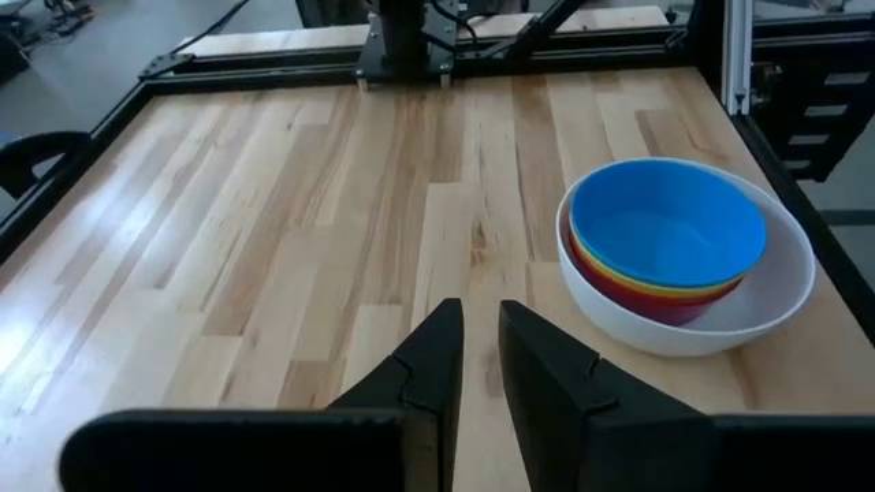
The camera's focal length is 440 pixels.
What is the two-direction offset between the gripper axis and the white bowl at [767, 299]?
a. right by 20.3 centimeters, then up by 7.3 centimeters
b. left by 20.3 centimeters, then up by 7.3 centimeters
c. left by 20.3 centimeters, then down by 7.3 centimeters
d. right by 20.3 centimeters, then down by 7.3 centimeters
d.

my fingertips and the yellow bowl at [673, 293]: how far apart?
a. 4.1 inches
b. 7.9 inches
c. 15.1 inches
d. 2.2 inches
b.

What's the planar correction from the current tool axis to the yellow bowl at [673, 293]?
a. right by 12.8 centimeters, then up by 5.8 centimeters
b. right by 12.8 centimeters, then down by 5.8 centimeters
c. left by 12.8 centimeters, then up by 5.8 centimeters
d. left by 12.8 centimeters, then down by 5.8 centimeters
b.

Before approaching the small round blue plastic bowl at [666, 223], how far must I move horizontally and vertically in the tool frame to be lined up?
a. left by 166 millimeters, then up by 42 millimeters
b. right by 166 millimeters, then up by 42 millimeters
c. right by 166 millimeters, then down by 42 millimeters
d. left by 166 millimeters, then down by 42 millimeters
c.

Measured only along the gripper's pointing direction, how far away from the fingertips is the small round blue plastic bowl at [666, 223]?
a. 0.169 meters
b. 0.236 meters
b.

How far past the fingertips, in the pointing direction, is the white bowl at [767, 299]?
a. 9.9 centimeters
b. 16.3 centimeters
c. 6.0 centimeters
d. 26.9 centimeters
b.

